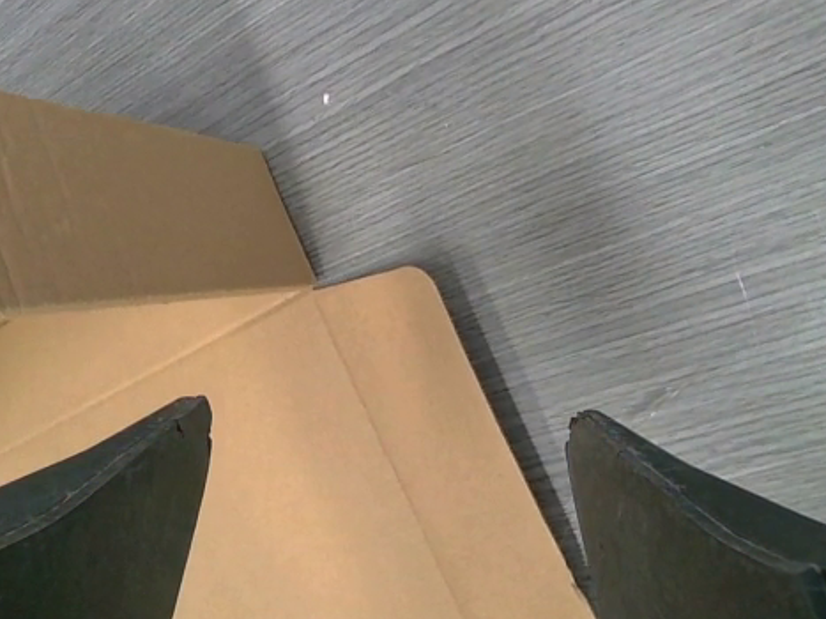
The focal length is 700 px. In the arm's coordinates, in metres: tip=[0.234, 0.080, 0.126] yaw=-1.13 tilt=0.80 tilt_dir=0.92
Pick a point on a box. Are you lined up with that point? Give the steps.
Box: pixel (52, 269)
Where the gripper would land, going straight down: (522, 339)
Offset right in the image ≈ -0.082 m
Offset up in the image ≈ 0.031 m
Image right, in the arm's axes = (cos(yaw), sin(yaw)) = (cos(-1.13), sin(-1.13)) = (0.427, -0.904)
Image up, in the arm's axes = (-sin(yaw), cos(yaw)) = (0.904, 0.427)
Move = offset right * image right + offset up * image up = -0.082 * (0.427, -0.904) + 0.031 * (0.904, 0.427) = (-0.007, 0.087) m
New position = tip + move = (0.234, 0.080) + (-0.007, 0.087) = (0.227, 0.167) m
Length of the move = sqrt((-0.007)^2 + 0.087^2) = 0.087 m
Lined up (within 0.02 m)? 0.087 >= 0.02, so no
